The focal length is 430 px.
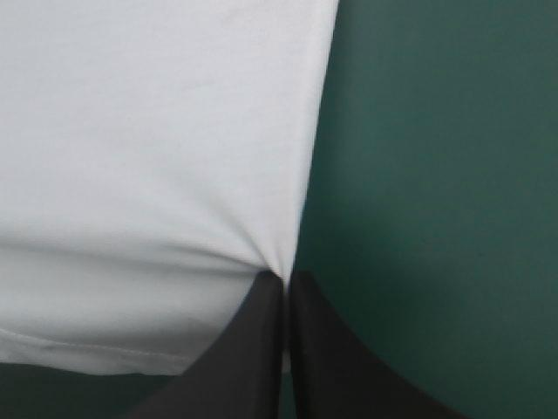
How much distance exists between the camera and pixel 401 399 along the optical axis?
2.49 inches

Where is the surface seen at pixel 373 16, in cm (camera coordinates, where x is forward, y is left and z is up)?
(21.4, -4.7, 8.5)

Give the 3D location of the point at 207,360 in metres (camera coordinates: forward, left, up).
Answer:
(0.076, 0.012, -0.030)

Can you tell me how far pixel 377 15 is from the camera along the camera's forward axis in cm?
21.4

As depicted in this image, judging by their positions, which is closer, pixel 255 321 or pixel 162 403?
pixel 162 403

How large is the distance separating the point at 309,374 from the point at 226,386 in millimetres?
15

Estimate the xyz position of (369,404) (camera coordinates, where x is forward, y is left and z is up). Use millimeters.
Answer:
(62, -13, -31)

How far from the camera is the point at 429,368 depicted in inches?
7.44

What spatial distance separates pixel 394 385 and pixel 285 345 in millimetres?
52

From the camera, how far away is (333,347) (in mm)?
80

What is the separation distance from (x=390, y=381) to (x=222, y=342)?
32 mm

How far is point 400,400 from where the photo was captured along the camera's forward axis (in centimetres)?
6.3

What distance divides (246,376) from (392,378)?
0.024 meters

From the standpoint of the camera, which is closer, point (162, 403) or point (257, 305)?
point (162, 403)

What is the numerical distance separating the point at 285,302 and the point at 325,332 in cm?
2.6

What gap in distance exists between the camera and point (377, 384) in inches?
2.67

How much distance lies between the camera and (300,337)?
0.088 m

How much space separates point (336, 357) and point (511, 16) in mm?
198

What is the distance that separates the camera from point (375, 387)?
0.067m

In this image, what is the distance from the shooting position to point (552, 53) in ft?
0.640
